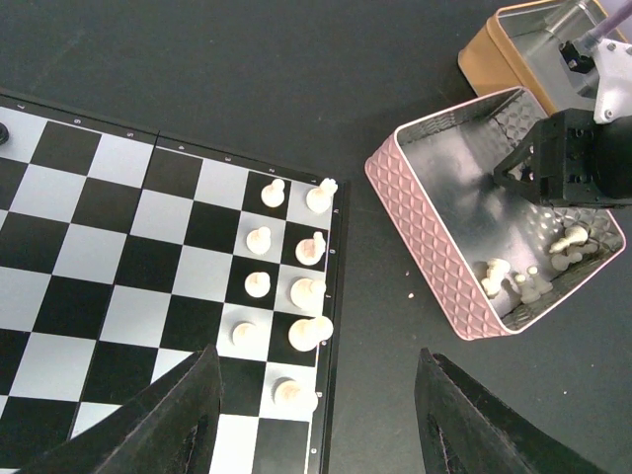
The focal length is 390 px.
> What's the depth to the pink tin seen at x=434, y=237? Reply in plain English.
The camera sees the pink tin seen at x=434, y=237 at a depth of 0.274 m.
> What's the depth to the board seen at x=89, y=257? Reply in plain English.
The camera sees the board seen at x=89, y=257 at a depth of 0.223 m.
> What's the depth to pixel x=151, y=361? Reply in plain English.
The camera sees pixel x=151, y=361 at a depth of 0.216 m.
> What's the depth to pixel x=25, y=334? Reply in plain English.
The camera sees pixel x=25, y=334 at a depth of 0.202 m.
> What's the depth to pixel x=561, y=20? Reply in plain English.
The camera sees pixel x=561, y=20 at a depth of 0.456 m.
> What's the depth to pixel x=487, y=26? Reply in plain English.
The camera sees pixel x=487, y=26 at a depth of 0.363 m.
